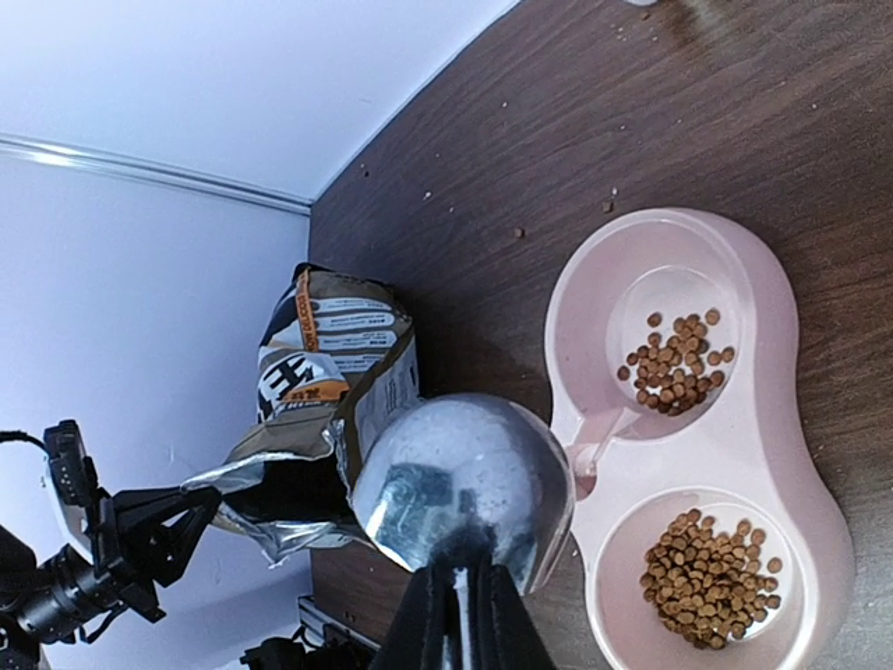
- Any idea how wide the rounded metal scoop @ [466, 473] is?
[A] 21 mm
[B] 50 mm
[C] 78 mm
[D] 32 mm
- B
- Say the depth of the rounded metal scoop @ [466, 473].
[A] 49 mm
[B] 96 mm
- B
